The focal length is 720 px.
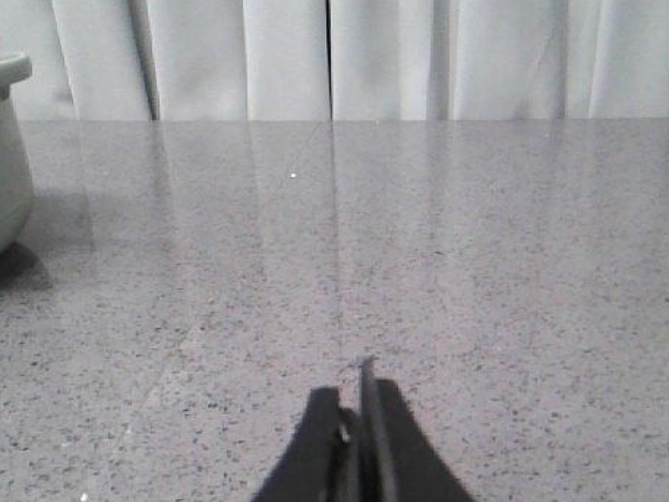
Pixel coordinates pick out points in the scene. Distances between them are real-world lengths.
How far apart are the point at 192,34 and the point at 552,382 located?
1.920ft

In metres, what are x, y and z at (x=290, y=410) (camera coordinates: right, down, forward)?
(-0.018, 0.064, 0.292)

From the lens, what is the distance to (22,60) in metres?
0.365

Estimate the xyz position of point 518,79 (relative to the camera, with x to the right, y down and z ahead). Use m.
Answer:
(0.189, -0.176, 0.737)

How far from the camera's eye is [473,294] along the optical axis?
14.99 inches

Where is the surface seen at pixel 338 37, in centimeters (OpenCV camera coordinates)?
(0.5, -21.9, 73.8)

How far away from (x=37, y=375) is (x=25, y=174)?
0.520 ft

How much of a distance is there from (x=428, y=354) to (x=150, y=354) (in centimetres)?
12.8

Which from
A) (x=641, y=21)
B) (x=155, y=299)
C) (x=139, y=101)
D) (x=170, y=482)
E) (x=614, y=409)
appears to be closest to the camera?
(x=170, y=482)

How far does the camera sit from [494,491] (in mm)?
245

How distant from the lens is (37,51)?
780mm

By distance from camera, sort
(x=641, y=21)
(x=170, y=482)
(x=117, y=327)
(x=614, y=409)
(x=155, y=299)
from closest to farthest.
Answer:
1. (x=170, y=482)
2. (x=614, y=409)
3. (x=117, y=327)
4. (x=155, y=299)
5. (x=641, y=21)

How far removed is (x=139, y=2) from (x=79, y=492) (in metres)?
0.622

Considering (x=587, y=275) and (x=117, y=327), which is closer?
(x=117, y=327)

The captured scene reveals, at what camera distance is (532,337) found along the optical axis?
339 millimetres

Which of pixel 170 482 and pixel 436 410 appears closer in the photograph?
pixel 170 482

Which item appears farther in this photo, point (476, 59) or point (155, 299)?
point (476, 59)

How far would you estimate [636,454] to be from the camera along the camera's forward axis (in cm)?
25.9

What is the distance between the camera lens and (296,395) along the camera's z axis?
30.0cm

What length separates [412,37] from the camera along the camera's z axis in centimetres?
73.6

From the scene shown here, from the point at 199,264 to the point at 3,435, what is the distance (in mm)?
166

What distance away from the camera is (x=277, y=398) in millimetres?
300

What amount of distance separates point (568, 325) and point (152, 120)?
57.9cm
